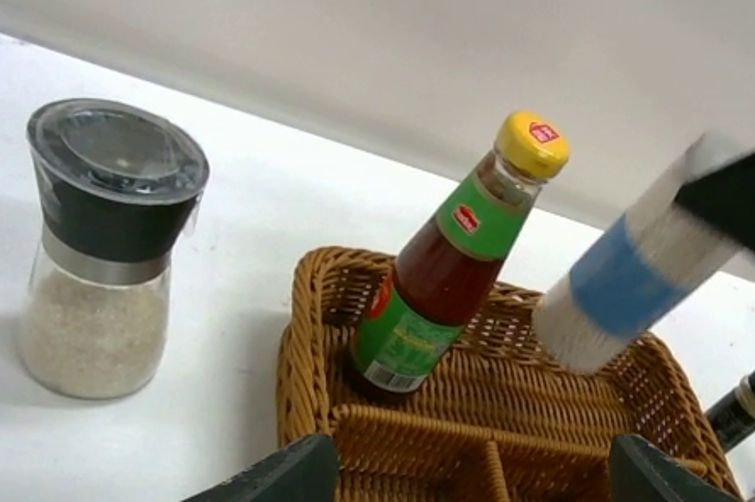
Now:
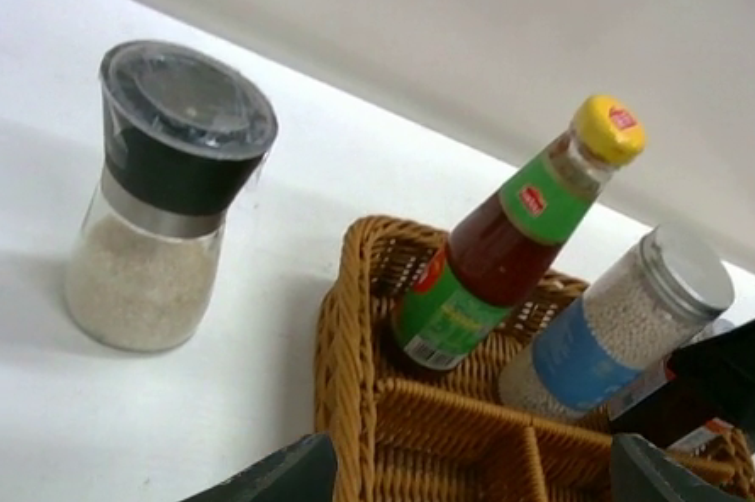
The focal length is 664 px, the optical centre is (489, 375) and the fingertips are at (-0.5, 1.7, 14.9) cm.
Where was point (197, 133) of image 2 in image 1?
[127, 182]
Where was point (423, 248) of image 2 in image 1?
[377, 275]
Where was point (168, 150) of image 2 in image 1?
[99, 200]
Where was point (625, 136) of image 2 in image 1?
[547, 149]
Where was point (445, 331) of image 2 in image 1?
[400, 354]
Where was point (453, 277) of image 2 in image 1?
[401, 300]
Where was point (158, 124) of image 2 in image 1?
[87, 177]
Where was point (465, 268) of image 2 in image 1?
[412, 291]
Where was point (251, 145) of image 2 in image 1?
[182, 188]
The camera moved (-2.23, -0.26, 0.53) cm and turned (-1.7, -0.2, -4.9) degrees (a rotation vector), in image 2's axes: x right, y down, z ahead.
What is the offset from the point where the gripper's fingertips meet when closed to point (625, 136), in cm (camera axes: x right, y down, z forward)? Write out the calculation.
Match in image 1: (547, 149)
Lens distortion: small
Without the rotation = (547, 149) rotated by (1.7, 0.2, 4.9) degrees = (570, 133)
Shift in x = 570 - 625 = -55 px
Pixels from centre = 570 - 489 = 81 px
Depth = (focal length * move right - pixels from centre * move ahead) / shift = (664 * (-2.23) - 81 * 0.53) / (-55) = (-1480.72 - 42.93) / (-55) = -1523.65 / (-55) = 27.7 cm
Right of the camera = (x - centre x) * depth / focal length = (625 - 489) * 27.7 / 664 = 5.7 cm
Down from the camera = (y - centre y) * depth / focal length = (136 - 375) * 27.7 / 664 = -10.0 cm
Offset = (right, down, depth) - fingertips = (5.7, -10.0, 27.7) - (-0.5, 1.7, 14.9) = (6.2, -11.7, 12.8) cm
If I closed now, would that point be between the fingertips? no
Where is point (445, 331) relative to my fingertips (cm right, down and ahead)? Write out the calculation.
Match in image 1: (400, 354)
Lens distortion: small
Without the rotation = (400, 354) rotated by (1.7, 0.2, 4.9) degrees = (405, 327)
Shift in x = 405 - 445 = -40 px
Pixels from centre = 405 - 489 = -84 px
Depth = (focal length * move right - pixels from centre * move ahead) / shift = (664 * (-2.23) - (-84) * 0.53) / (-40) = (-1480.72 - (-44.52)) / (-40) = -1436.2 / (-40) = 35.9 cm
Right of the camera = (x - centre x) * depth / focal length = (445 - 489) * 35.9 / 664 = -2.4 cm
Down from the camera = (y - centre y) * depth / focal length = (331 - 375) * 35.9 / 664 = -2.4 cm
Offset = (right, down, depth) - fingertips = (-2.4, -2.4, 35.9) - (-0.5, 1.7, 14.9) = (-1.9, -4.1, 21.0) cm
If I closed now, would that point be between the fingertips? no
